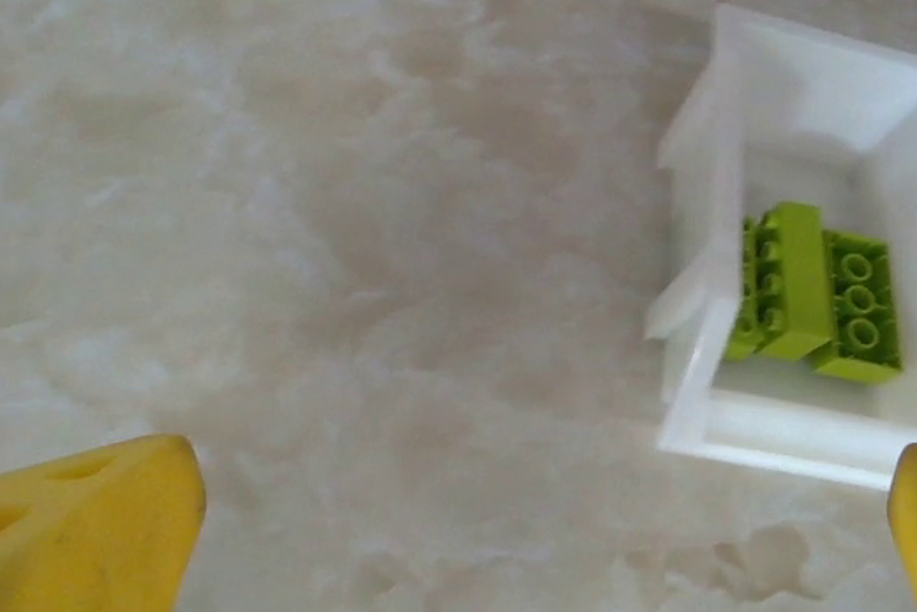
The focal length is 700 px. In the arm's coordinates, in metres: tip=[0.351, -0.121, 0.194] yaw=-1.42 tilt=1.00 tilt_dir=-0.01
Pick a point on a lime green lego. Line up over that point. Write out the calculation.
Lime green lego: pixel (863, 353)
Going straight down, the gripper lands at: (423, 568)
Offset right in the picture ≈ 0.181 m
Offset up in the picture ≈ 0.086 m
Picture right, in the arm's axes = (cos(yaw), sin(yaw)) = (cos(-1.42), sin(-1.42)) = (0.150, -0.989)
Picture up, in the arm's axes = (-sin(yaw), cos(yaw)) = (0.989, 0.150)
Move = offset right * picture right + offset up * picture up = 0.181 * (0.150, -0.989) + 0.086 * (0.989, 0.150) = (0.112, -0.166) m
New position = tip + move = (0.351, -0.121) + (0.112, -0.166) = (0.463, -0.287) m
Length of the move = sqrt(0.112^2 + (-0.166)^2) = 0.200 m
Lined up before the move (within 0.02 m)? 0.200 >= 0.02, so no
